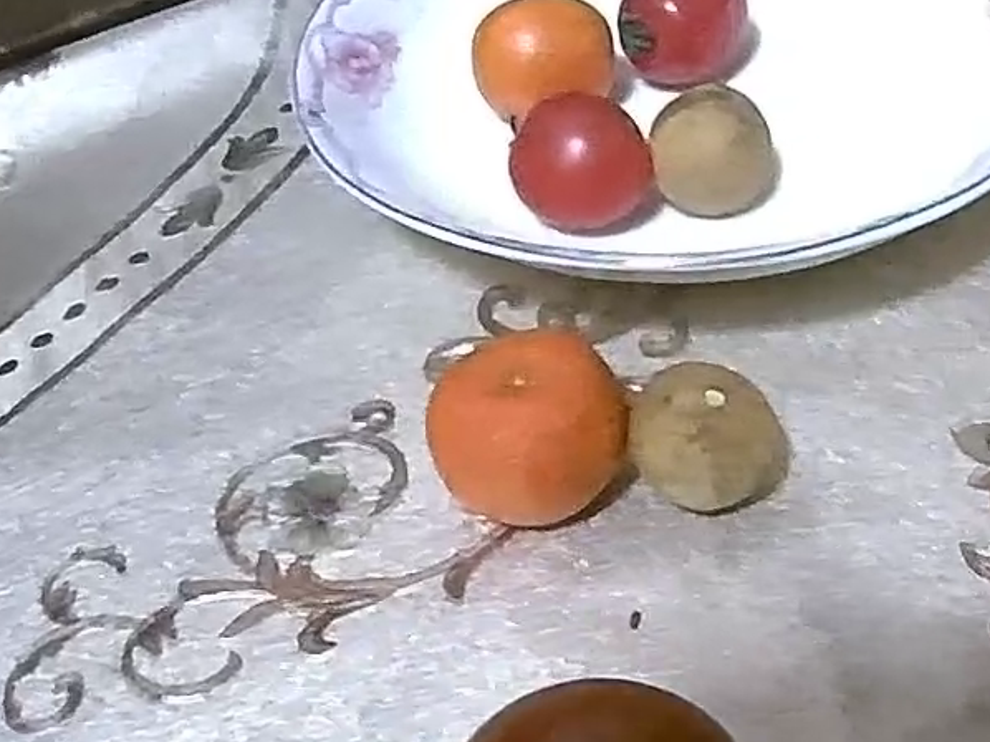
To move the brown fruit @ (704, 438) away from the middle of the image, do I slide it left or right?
right
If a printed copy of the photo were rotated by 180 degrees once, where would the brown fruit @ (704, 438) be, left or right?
left
